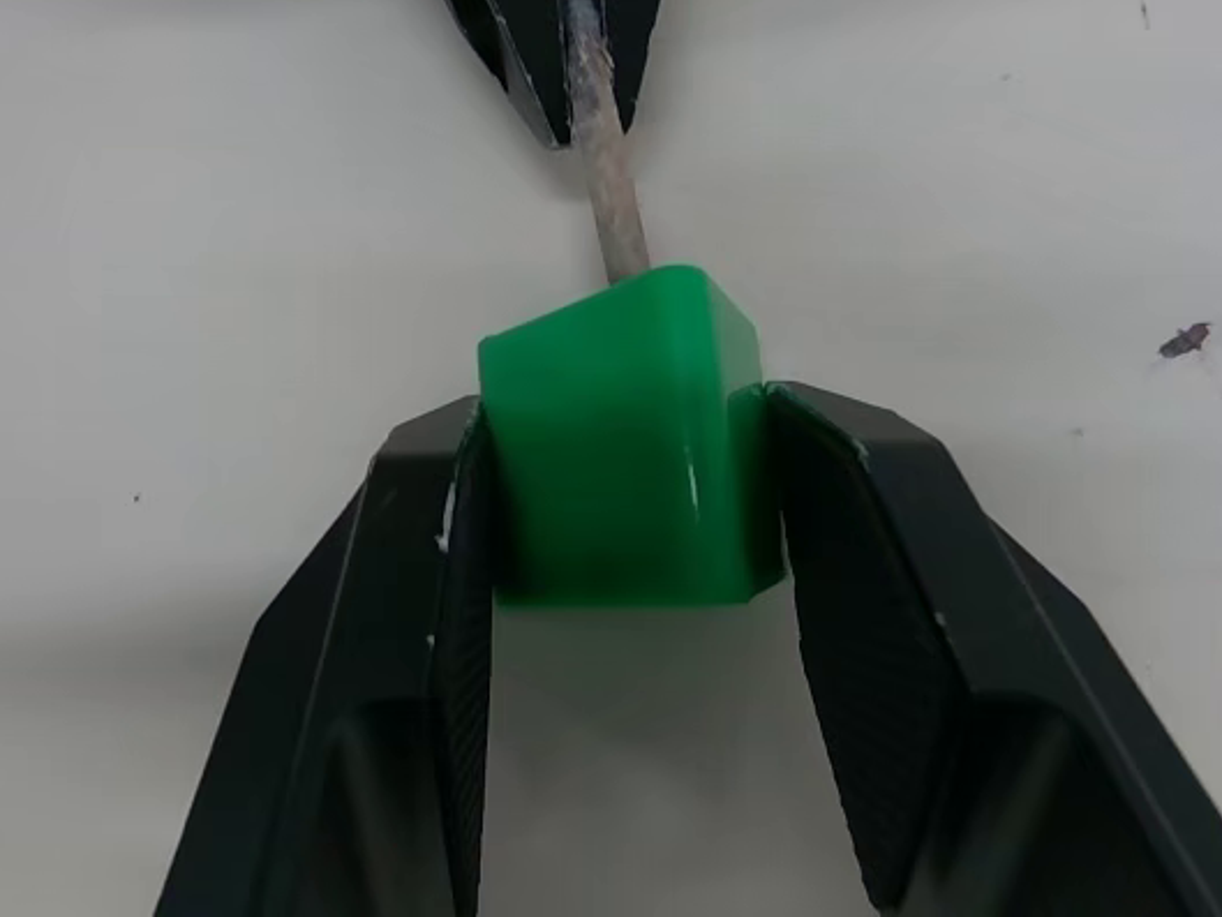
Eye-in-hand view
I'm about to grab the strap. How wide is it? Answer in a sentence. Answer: No strap in view, so I can't say.
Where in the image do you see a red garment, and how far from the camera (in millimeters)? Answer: The camera can't see the red garment from here.
Point to the green block. Answer: x=624, y=433
